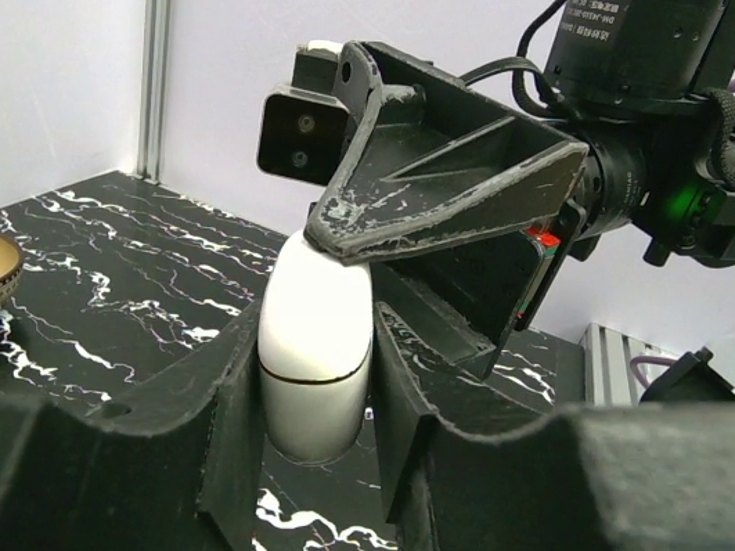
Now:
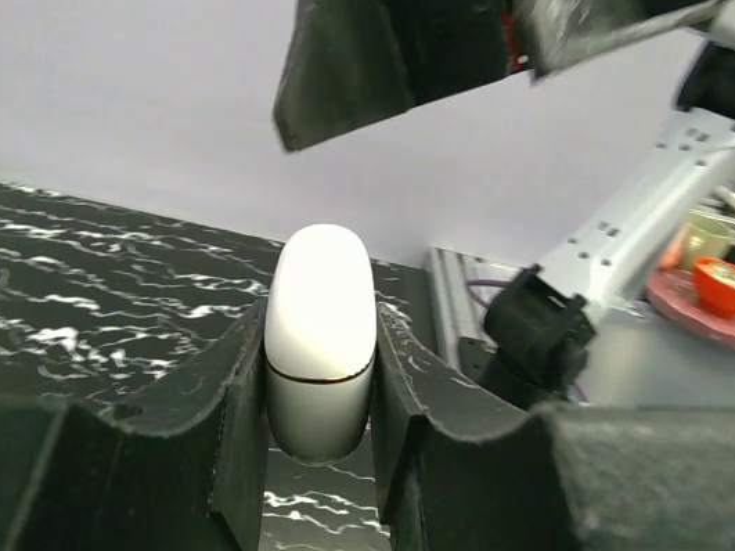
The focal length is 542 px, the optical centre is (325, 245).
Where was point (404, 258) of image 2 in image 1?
[561, 330]
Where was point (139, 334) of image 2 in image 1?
hidden
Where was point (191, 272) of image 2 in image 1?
hidden
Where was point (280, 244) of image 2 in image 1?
hidden
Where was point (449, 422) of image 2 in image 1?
on the gripper
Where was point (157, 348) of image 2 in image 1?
hidden
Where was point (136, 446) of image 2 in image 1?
on the gripper
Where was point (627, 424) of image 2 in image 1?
on the gripper
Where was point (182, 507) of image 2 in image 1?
on the gripper
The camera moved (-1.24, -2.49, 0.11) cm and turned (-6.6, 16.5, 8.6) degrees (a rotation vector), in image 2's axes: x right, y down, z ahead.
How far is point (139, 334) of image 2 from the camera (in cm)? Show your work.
Same point in image 1: hidden, so can't triangulate
Estimated depth: about 52.9 cm
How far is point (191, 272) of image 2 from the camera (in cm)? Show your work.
Same point in image 1: hidden, so can't triangulate
Estimated depth: about 63.5 cm
